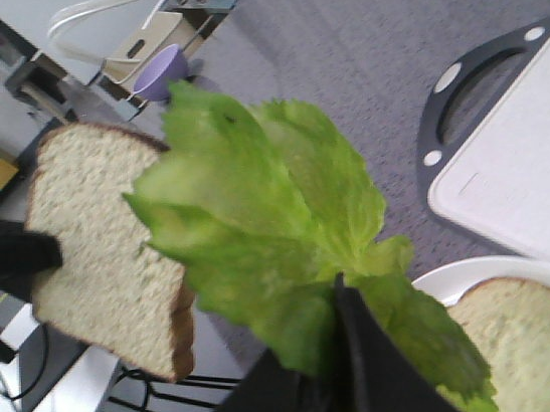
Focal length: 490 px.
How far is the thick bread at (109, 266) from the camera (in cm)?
28.1
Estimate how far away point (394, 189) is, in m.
0.45
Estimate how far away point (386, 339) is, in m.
0.09
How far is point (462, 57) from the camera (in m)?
0.47
